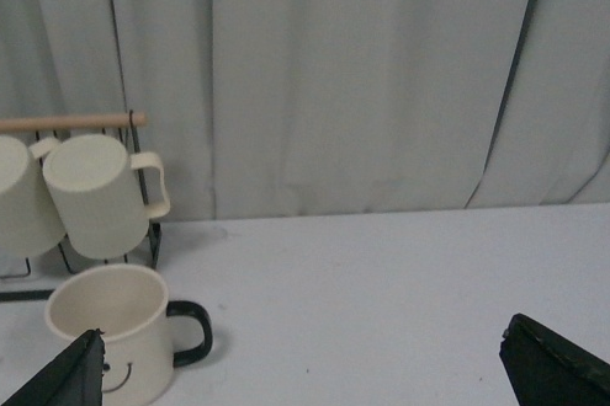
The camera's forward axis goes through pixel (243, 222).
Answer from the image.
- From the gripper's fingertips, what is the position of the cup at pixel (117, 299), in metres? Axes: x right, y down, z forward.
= (-0.117, 0.045, 0.325)
